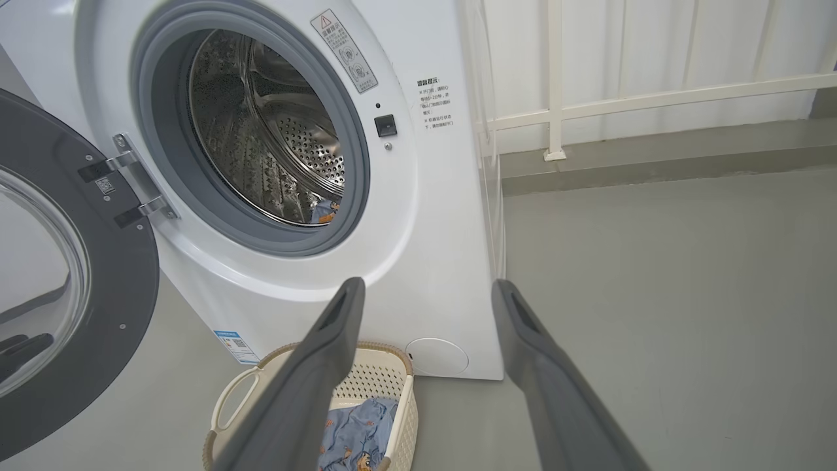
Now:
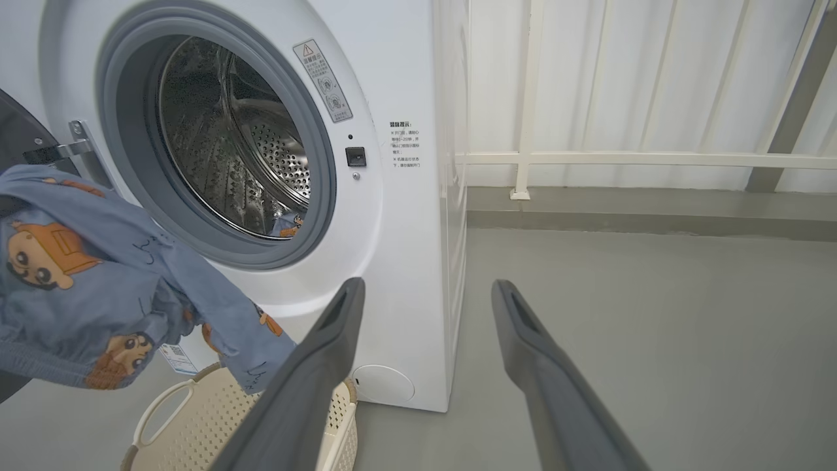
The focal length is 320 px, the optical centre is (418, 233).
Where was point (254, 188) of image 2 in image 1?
[288, 182]
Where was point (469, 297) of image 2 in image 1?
[513, 266]
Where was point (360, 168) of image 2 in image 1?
[391, 137]
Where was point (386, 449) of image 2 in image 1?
[448, 418]
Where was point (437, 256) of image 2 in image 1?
[481, 218]
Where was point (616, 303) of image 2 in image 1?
[674, 255]
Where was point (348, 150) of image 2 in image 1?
[377, 120]
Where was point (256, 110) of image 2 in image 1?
[280, 105]
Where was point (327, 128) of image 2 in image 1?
[354, 100]
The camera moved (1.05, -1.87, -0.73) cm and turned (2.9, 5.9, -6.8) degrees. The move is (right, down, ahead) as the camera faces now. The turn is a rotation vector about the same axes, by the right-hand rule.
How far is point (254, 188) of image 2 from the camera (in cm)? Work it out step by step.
In image 1: (288, 182)
Lens distortion: small
With the camera's turn undone = (288, 182) rotated by (-2.9, -5.9, 6.8) degrees = (256, 179)
Parallax in y = 179 − 188 = -9 px, too small to triangulate
Depth by eye ≈ 68.2 cm
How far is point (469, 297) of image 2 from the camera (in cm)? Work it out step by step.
In image 1: (513, 266)
Lens distortion: small
With the camera's turn undone = (513, 266) rotated by (-2.9, -5.9, 6.8) degrees = (473, 290)
Parallax in y = 290 − 297 = -7 px, too small to triangulate
Depth by eye ≈ 78.7 cm
